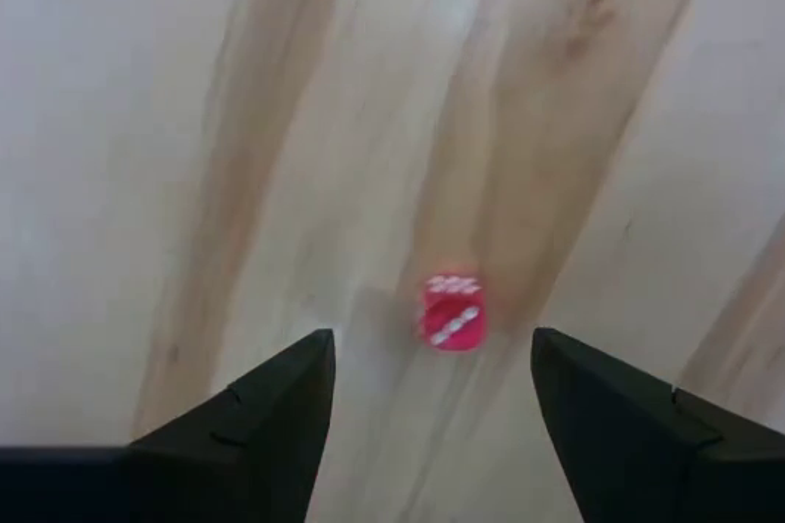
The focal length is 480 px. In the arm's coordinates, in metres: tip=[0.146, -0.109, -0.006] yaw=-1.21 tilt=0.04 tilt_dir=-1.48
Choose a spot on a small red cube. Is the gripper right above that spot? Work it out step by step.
Small red cube: pixel (455, 311)
Where the gripper would land: (435, 338)
Offset right in the image: about 0.006 m
Offset up in the image: about 0.006 m
Image right, in the arm's axes = (cos(yaw), sin(yaw)) = (cos(-1.21), sin(-1.21)) = (0.353, -0.936)
Image up, in the arm's axes = (-sin(yaw), cos(yaw)) = (0.936, 0.353)
Move = offset right * image right + offset up * image up = 0.006 * (0.353, -0.936) + 0.006 * (0.936, 0.353) = (0.008, -0.003) m
New position = tip + move = (0.146, -0.109) + (0.008, -0.003) = (0.154, -0.112) m
Distance to move = sqrt(0.008^2 + (-0.003)^2) = 0.009 m
Lined up (within 0.02 m)? 0.009 < 0.02, so yes
